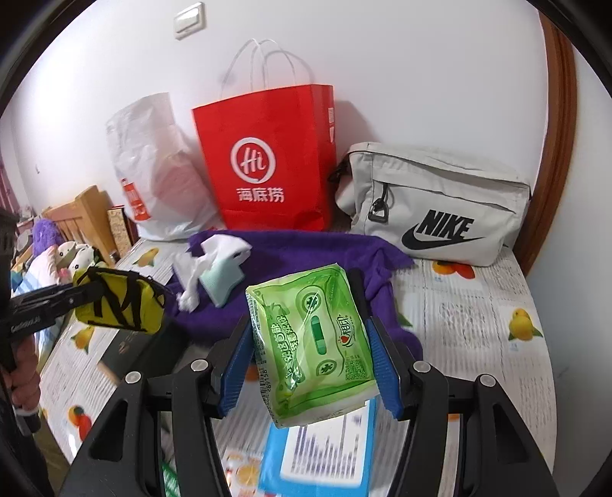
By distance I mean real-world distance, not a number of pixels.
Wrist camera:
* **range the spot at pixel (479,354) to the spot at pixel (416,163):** 286 millimeters.
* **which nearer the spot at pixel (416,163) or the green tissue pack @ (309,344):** The green tissue pack @ (309,344).
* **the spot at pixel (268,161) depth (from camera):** 358 millimeters.
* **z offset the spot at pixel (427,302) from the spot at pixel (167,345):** 66 millimeters.
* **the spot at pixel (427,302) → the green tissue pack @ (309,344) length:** 274 millimeters.
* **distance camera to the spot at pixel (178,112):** 432 millimeters.
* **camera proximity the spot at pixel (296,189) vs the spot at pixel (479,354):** The spot at pixel (479,354).
